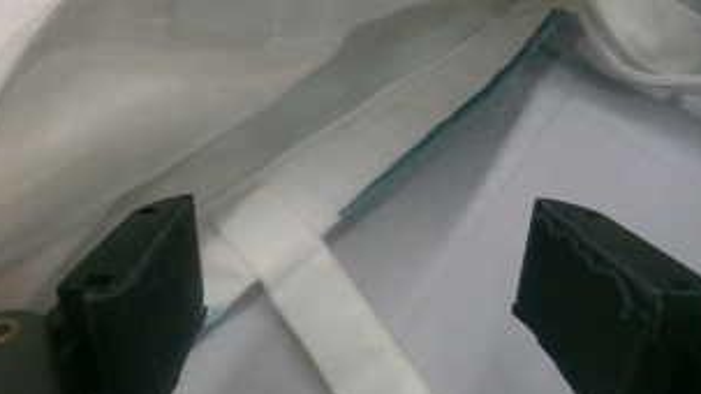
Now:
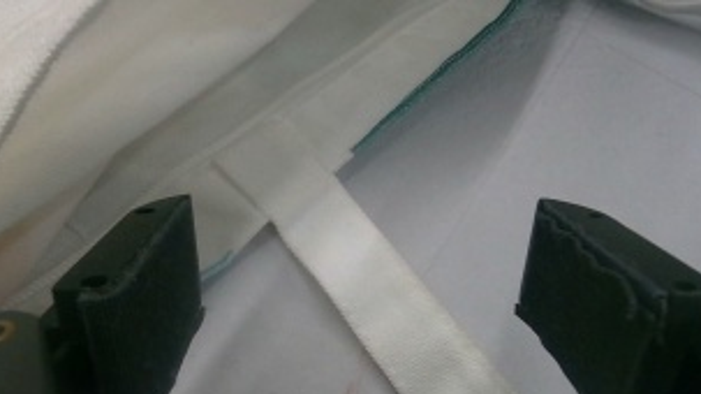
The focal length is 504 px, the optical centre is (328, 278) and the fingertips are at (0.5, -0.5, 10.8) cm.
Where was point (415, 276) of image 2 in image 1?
[392, 339]
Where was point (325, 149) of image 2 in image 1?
[314, 212]
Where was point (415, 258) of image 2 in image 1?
[393, 321]
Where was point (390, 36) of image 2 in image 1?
[382, 103]
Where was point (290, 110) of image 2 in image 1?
[284, 172]
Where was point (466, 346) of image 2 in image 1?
out of view
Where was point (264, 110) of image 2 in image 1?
[260, 170]
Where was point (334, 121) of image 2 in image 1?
[325, 185]
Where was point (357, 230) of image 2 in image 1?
[339, 292]
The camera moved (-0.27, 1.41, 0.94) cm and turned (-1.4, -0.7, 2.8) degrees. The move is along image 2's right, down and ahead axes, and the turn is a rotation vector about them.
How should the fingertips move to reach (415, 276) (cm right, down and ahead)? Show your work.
In image 1: (392, 339)
Lens distortion: small
With the camera's turn undone = (392, 339) rotated by (1.4, 0.7, -2.8) degrees = (401, 323)
Disparity in y = 323 − 276 = 47 px
Pixels from centre = 323 − 278 = 45 px
Depth = (focal length × move down − pixels from centre × move ahead) / disparity = (504 × 1.41 − 45 × 0.94) / 47 = (710.64 − 42.3) / 47 = 668.34 / 47 = 14.2 cm
Right of the camera = (x − centre x) × depth / focal length = (415 − 328) × 14.2 / 504 = 2.5 cm
Down from the camera = (y − centre y) × depth / focal length = (276 − 278) × 14.2 / 504 = -0.1 cm
Offset = (right, down, depth) − fingertips = (2.5, -0.1, 14.2) − (0.5, -0.5, 10.8) = (2.0, 0.4, 3.4) cm
Would the fingertips close on that exact spot? no
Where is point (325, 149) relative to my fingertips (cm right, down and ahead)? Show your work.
In image 1: (314, 212)
Lens distortion: small
With the camera's turn undone = (314, 212) rotated by (1.4, 0.7, -2.8) degrees = (317, 200)
Disparity in y = 200 − 149 = 51 px
Pixels from centre = 200 − 278 = -78 px
Depth = (focal length × move down − pixels from centre × move ahead) / disparity = (504 × 1.41 − (-78) × 0.94) / 51 = (710.64 − (-73.32)) / 51 = 783.96 / 51 = 15.4 cm
Right of the camera = (x − centre x) × depth / focal length = (325 − 328) × 15.4 / 504 = -0.1 cm
Down from the camera = (y − centre y) × depth / focal length = (149 − 278) × 15.4 / 504 = -3.9 cm
Offset = (right, down, depth) − fingertips = (-0.1, -3.9, 15.4) − (0.5, -0.5, 10.8) = (-0.6, -3.4, 4.6) cm
Would the fingertips close on that exact spot? no
